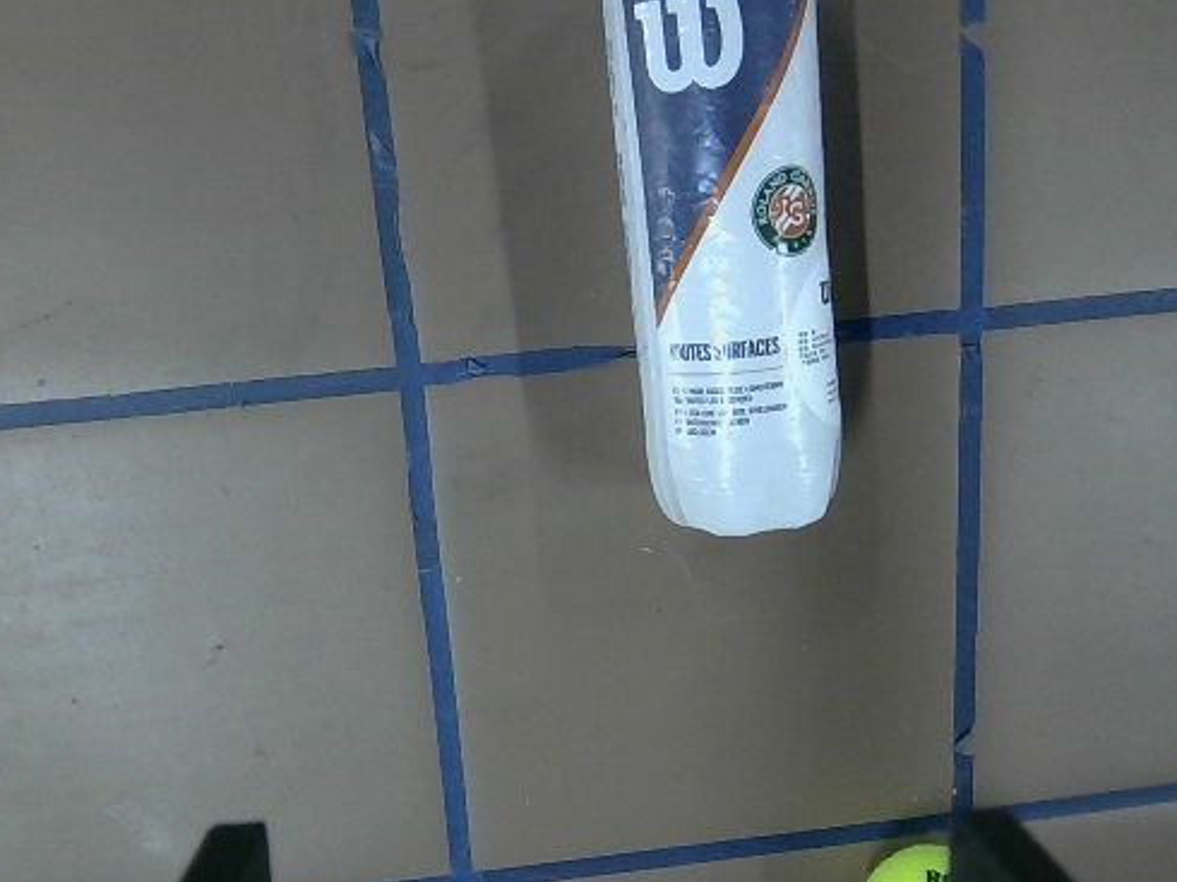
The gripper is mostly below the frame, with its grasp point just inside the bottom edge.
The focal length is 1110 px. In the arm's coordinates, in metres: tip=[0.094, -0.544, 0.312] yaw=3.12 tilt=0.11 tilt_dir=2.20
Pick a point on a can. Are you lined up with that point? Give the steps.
Can: at (709, 1)
Spot straight below the gripper: (502, 448)
Error right in the picture ≈ 0.069 m
Error up in the picture ≈ 0.163 m
Picture right, in the arm's axes = (cos(yaw), sin(yaw)) = (cos(3.12), sin(3.12)) = (-1.000, 0.022)
Picture up, in the arm's axes = (-sin(yaw), cos(yaw)) = (-0.022, -1.000)
Move = error right × picture right + error up × picture up = 0.069 × (-1.000, 0.022) + 0.163 × (-0.022, -1.000) = (-0.073, -0.161) m
New position = tip + move = (0.094, -0.544) + (-0.073, -0.161) = (0.021, -0.705) m
Length of the move = √((-0.073)² + (-0.161)²) = 0.177 m
Lined up (within 0.02 m)? 0.177 ≥ 0.02, so no
